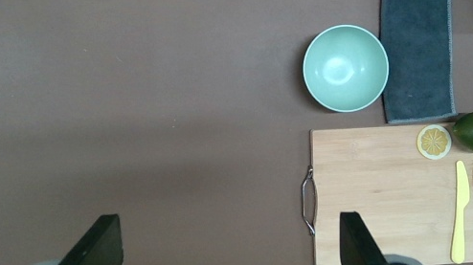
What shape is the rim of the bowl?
Round, like a circle.
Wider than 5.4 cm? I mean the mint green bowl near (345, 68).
yes
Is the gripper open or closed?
The gripper is open, with a wide gap between its two dark fingers.
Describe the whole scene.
A plain brown-grey surface fills most of the view, with the left side largely empty. On the right are a mint green bowl, a dark blue-grey cloth and a light wooden board with a metal handle, with a cut lemon, a yellow knife and part of a dark green object on or beside the board. Two dark gripper fingers show at the bottom edge.
